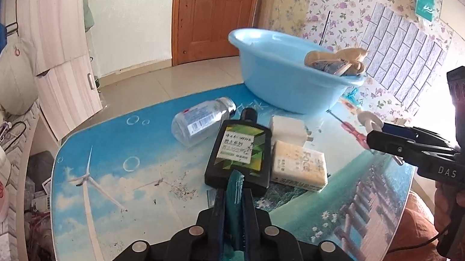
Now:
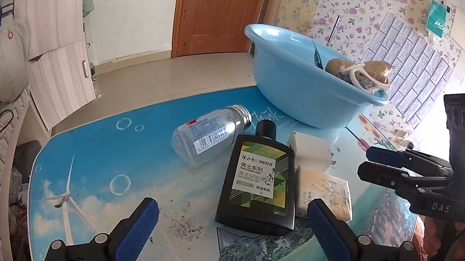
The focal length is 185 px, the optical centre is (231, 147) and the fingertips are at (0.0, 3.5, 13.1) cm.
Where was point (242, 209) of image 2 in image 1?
[224, 171]
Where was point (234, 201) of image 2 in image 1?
[217, 166]
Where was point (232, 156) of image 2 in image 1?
[218, 135]
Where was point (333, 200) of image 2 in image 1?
[306, 167]
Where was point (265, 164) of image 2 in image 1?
[245, 139]
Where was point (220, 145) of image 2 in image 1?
[210, 129]
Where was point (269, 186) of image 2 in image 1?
[247, 155]
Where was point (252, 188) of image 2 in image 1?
[232, 156]
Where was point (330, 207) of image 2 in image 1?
[303, 171]
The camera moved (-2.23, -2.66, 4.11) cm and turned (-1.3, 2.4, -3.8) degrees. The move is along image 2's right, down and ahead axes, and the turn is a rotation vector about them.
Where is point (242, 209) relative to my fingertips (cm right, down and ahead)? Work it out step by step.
Same point in image 1: (224, 171)
Lens distortion: small
Without the rotation = (224, 171) rotated by (1.3, -2.4, 3.8) degrees = (215, 166)
Parallax in y = 166 - 209 = -43 px
Pixels from centre = 166 - 147 = 19 px
Depth = (focal length · move down - pixels from centre · move ahead) / parallax = (185 · (-2.66) - 19 · 4.11) / (-43) = (-492.1 - 78.09) / (-43) = -570.19 / (-43) = 13.3 cm
Right of the camera ≈ 0.8 cm
Down from the camera ≈ 4.7 cm
From the fingertips = (right, down, depth) - fingertips = (0.8, 4.7, 13.3) - (0.0, 3.5, 13.1) = (0.8, 1.2, 0.2) cm
Between the fingers? maybe
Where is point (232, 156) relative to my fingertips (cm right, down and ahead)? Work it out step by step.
Same point in image 1: (218, 135)
Lens distortion: small
Without the rotation = (218, 135) rotated by (1.3, -2.4, 3.8) degrees = (211, 130)
Parallax in y = 130 - 156 = -26 px
Pixels from centre = 130 - 147 = -17 px
Depth = (focal length · move down - pixels from centre · move ahead) / parallax = (185 · (-2.66) - (-17) · 4.11) / (-26) = (-492.1 - (-69.87)) / (-26) = -422.23 / (-26) = 16.2 cm
Right of the camera = (x - centre x) · depth / focal length = (232 - 231) · 16.2 / 185 = 0.1 cm
Down from the camera = (y - centre y) · depth / focal length = (156 - 147) · 16.2 / 185 = 0.8 cm
From the fingertips = (right, down, depth) - fingertips = (0.1, 0.8, 16.2) - (0.0, 3.5, 13.1) = (0.1, -2.7, 3.1) cm
Between the fingers? no
